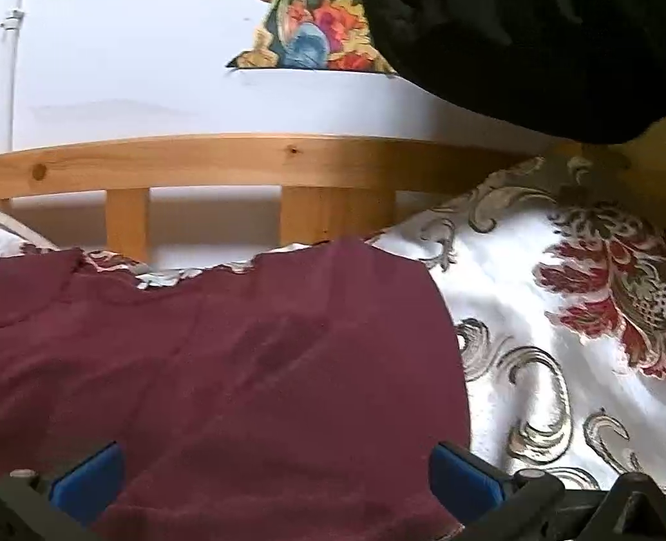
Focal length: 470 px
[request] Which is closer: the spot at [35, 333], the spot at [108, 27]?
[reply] The spot at [35, 333].
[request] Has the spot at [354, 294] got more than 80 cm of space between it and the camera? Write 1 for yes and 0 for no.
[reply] 0
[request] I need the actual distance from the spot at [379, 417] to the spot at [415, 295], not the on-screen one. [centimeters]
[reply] 9.3 cm.
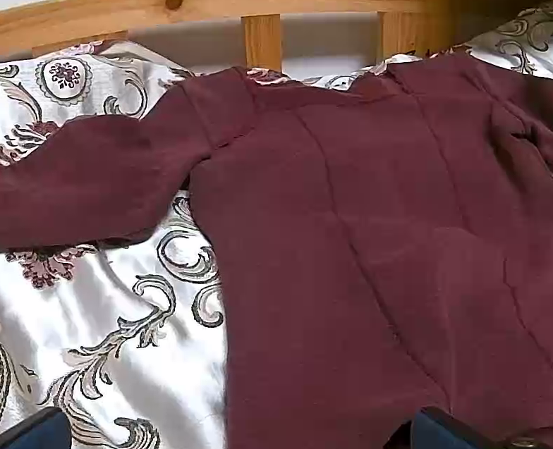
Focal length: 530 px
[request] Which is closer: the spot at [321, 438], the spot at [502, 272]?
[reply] The spot at [321, 438].
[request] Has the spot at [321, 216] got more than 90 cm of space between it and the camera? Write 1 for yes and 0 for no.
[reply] 0
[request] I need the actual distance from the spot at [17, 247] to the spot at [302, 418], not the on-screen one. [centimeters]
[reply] 22.7 cm.
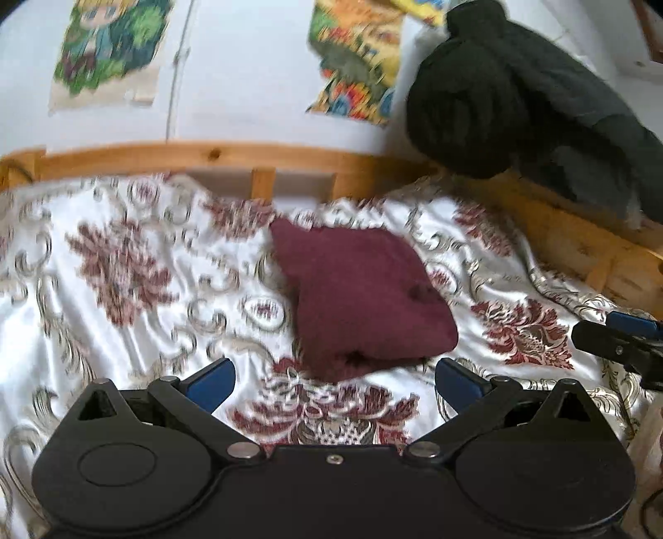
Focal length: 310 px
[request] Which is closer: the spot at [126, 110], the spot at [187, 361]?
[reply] The spot at [187, 361].
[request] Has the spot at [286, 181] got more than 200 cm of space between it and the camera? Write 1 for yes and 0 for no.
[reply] 0
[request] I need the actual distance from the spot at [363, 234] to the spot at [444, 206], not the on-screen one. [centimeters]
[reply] 25.2 cm.
